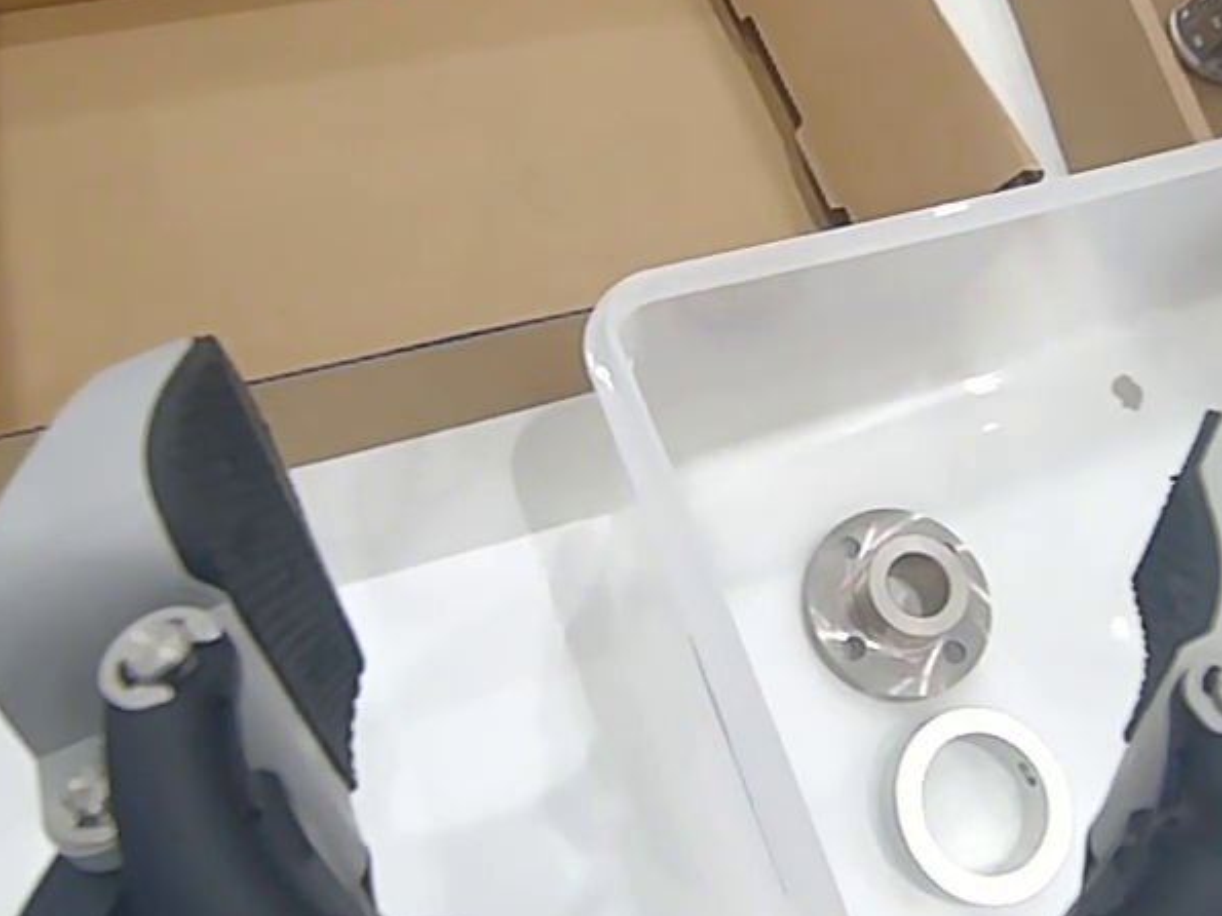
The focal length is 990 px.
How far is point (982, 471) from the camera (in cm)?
33.0
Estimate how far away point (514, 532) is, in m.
0.30
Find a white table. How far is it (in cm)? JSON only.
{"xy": [512, 557], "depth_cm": 29.6}
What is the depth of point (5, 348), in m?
0.30
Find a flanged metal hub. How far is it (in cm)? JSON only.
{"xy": [898, 600], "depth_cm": 29.6}
